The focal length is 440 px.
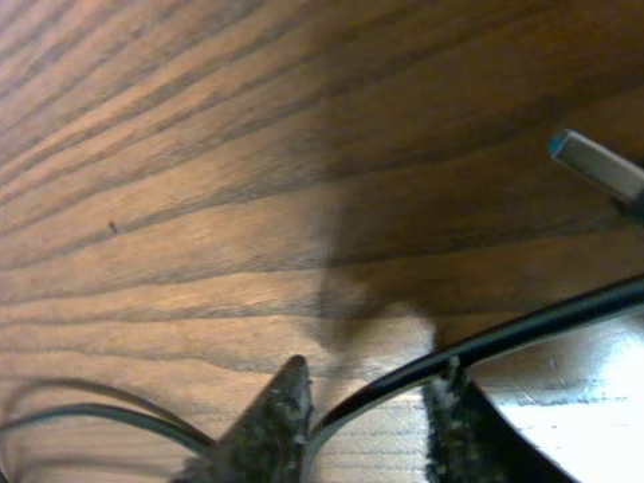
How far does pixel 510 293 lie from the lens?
81 mm

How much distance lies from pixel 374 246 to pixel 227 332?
0.176ft

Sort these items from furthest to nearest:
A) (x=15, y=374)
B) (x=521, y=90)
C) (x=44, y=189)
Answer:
(x=15, y=374) > (x=44, y=189) > (x=521, y=90)

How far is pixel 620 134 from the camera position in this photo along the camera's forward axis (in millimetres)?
64

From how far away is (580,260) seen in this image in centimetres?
7.3

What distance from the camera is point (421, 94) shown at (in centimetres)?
7.6

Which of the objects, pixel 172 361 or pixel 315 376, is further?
pixel 172 361

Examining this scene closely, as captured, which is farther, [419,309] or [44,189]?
[44,189]

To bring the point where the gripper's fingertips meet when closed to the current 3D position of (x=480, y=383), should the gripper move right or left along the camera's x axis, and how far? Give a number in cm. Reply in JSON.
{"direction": "right", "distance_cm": 2.6}

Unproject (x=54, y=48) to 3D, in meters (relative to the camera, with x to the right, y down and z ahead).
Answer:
(-0.066, -0.048, 0.113)

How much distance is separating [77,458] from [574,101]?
22.7cm

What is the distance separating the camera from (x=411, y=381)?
0.10m

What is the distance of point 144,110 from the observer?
10.7 cm

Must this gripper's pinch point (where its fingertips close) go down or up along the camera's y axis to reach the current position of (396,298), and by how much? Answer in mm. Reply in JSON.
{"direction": "up", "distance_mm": 22}

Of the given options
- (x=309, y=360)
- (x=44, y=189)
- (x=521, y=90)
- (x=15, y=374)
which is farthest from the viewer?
(x=15, y=374)

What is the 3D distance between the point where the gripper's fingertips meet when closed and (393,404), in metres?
0.01

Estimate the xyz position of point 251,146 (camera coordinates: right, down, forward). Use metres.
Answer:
(-0.015, -0.021, 0.096)

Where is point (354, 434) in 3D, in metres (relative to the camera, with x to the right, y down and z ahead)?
(0.009, 0.050, 0.114)

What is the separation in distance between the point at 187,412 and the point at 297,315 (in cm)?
6.5

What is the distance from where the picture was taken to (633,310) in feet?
0.23

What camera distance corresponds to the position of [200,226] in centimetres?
11.2

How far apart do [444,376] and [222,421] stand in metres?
0.09

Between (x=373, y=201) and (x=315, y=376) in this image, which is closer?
(x=373, y=201)

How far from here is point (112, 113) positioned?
11.2 cm

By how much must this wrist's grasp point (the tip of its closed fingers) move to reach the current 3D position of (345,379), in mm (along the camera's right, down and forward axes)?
(-2, 0, 14)

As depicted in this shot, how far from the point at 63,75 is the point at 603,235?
12.8 centimetres
